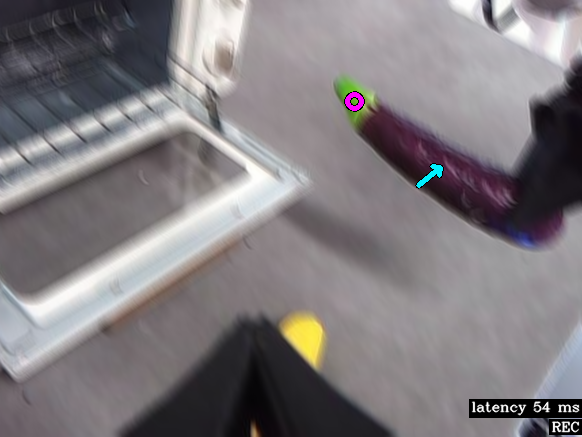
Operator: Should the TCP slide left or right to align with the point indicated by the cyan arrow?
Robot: Right.
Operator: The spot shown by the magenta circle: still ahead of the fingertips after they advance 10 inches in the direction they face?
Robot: Yes.
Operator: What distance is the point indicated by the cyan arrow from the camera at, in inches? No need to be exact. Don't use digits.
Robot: Sixteen inches.
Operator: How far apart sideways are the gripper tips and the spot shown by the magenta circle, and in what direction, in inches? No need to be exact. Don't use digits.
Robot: Right three inches.
